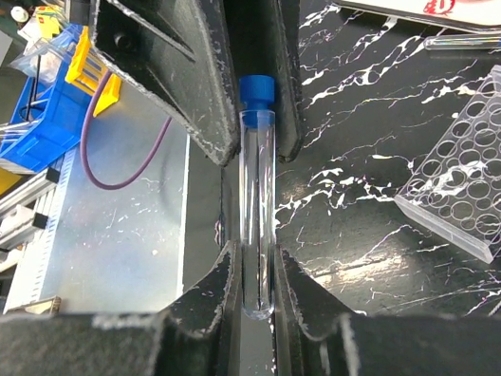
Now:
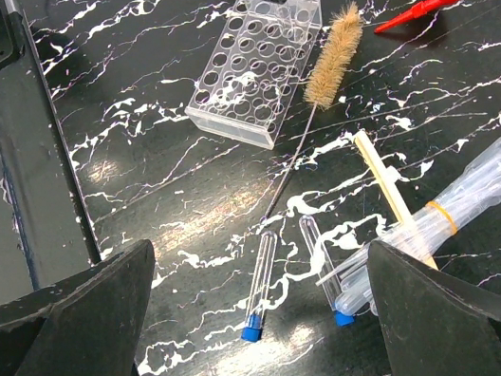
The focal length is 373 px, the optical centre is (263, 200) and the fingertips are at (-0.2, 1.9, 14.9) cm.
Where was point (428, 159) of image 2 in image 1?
out of view
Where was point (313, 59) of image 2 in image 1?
out of view
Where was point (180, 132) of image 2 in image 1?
[383, 214]
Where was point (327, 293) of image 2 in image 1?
out of view
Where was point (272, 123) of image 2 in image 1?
[498, 234]
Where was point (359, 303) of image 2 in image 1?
out of view
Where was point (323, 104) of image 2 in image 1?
out of view
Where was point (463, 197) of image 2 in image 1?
out of view
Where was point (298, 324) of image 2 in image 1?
out of view
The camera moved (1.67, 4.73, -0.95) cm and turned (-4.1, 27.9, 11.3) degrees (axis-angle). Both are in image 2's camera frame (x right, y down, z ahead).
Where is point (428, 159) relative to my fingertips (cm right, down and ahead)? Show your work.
Same point in image 1: out of view, so can't triangulate
Depth by eye ≈ 29.4 cm
Right of the camera = (x - centre x) · depth / focal length = (428 - 263) · 29.4 / 373 = 13.0 cm
Down from the camera = (y - centre y) · depth / focal length = (159 - 200) · 29.4 / 373 = -3.2 cm
From the fingertips = (right, down, depth) - fingertips = (13.0, -3.2, 29.4) - (-0.2, 1.9, 14.9) = (13.2, -5.1, 14.5) cm
Between the fingers? no
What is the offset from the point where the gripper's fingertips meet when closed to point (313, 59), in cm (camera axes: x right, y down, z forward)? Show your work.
Same point in image 1: out of view, so can't triangulate
Depth by eye ≈ 33.9 cm
Right of the camera = (x - centre x) · depth / focal length = (313 - 263) · 33.9 / 373 = 4.5 cm
Down from the camera = (y - centre y) · depth / focal length = (59 - 200) · 33.9 / 373 = -12.8 cm
From the fingertips = (right, down, depth) - fingertips = (4.5, -12.8, 33.9) - (-0.2, 1.9, 14.9) = (4.7, -14.7, 19.0) cm
Between the fingers? no
